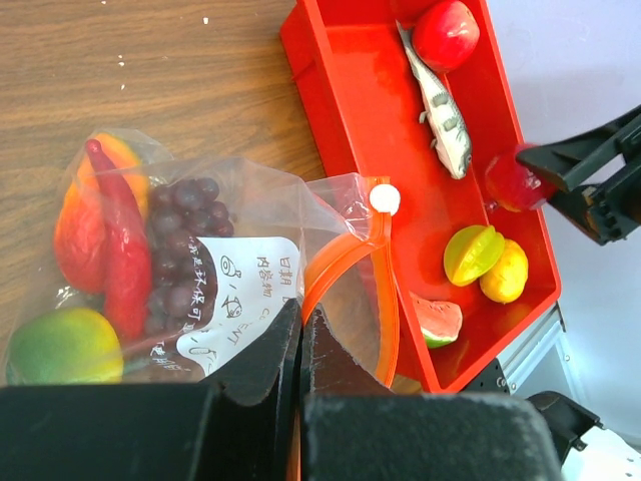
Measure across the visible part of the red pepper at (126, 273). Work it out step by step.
True size ≈ 13.9 cm
Edges: (113, 165), (134, 339)
Size in the image = sqrt((134 - 113)^2 + (339 - 165)^2) = 175 px
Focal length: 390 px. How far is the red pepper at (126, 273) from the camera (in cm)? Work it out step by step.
Distance = focal length * true size / size in the image = 390 * 13.9 / 175 = 31.0 cm
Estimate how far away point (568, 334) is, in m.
0.670
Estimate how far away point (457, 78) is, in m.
0.541
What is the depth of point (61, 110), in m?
0.299
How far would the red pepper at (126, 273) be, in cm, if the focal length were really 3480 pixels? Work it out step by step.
Distance = focal length * true size / size in the image = 3480 * 13.9 / 175 = 276.4 cm
